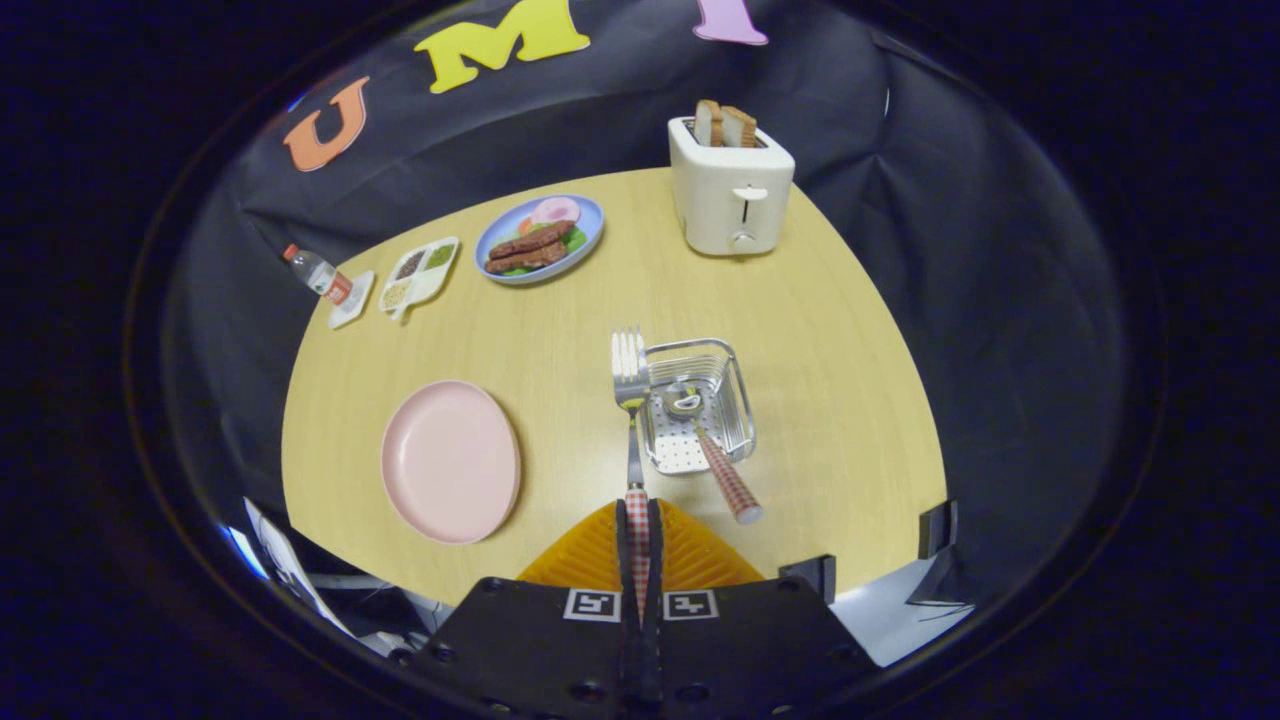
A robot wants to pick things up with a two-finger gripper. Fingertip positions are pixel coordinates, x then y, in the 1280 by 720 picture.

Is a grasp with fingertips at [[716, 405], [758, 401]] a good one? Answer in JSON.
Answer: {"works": true}

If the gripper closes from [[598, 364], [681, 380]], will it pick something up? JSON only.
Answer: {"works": true}

